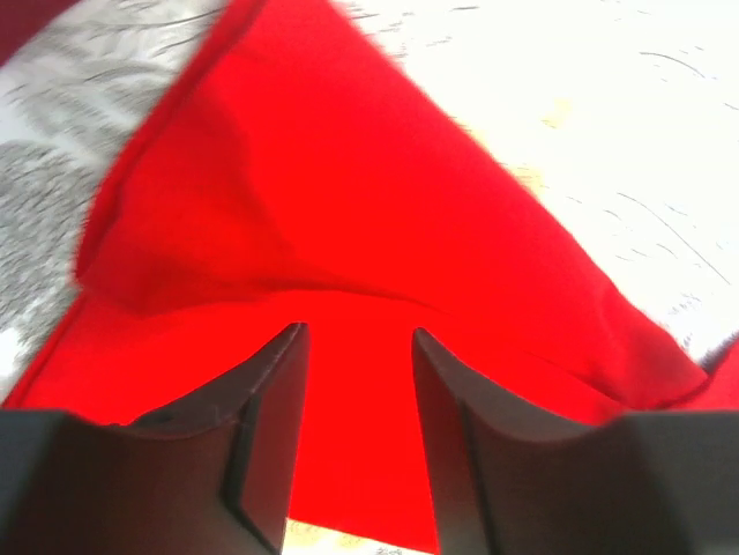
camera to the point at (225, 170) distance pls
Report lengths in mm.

Depth: 169mm.

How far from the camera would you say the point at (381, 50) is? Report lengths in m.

It's roughly 0.168m from the lens.

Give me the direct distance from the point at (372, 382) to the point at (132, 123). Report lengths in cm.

16.3cm

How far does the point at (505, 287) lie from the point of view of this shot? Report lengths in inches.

Looks like 9.5in.

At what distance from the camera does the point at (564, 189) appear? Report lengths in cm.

Roughly 22.7cm.

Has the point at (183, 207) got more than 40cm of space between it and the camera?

No

